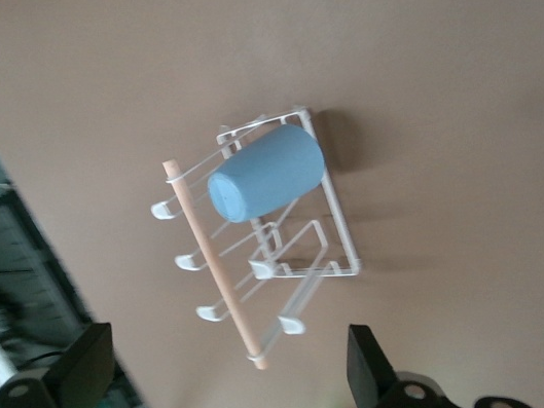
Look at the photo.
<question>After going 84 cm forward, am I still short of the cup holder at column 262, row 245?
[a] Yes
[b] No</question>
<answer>b</answer>
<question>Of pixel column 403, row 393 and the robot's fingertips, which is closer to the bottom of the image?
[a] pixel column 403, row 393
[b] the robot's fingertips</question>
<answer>a</answer>
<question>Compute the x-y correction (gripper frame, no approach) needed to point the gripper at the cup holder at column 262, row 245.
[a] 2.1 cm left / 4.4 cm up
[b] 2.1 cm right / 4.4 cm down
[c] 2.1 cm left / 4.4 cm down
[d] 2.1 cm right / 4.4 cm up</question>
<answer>b</answer>
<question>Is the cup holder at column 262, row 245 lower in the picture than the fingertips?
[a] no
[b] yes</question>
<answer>a</answer>
